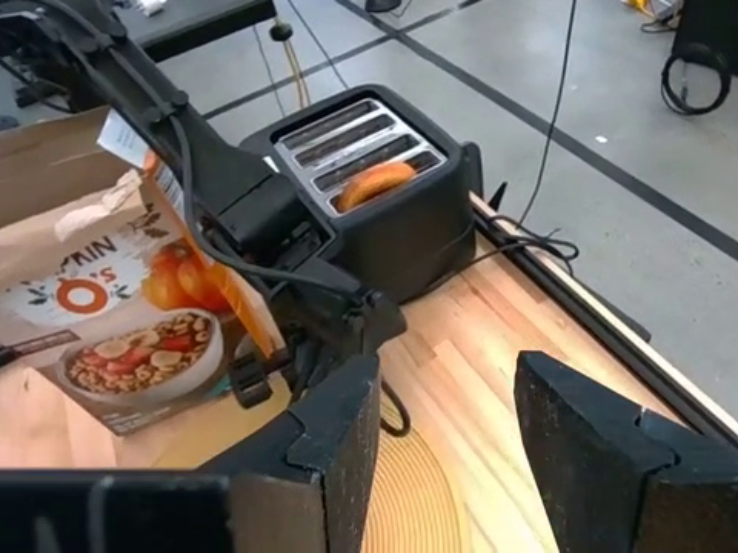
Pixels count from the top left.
farther item, the surface at [326, 152] vs the surface at [537, 94]: the surface at [537, 94]
estimated depth of the surface at [623, 154]: 1.94 m
direct distance the surface at [537, 94]–the surface at [5, 450]: 2.37 m
the surface at [5, 450] observed depth: 0.62 m
depth at the surface at [718, 260]: 1.53 m
more remote of the surface at [600, 243] and the surface at [131, 82]: the surface at [600, 243]
the surface at [623, 154] ↔ the surface at [131, 82] distance: 2.00 m
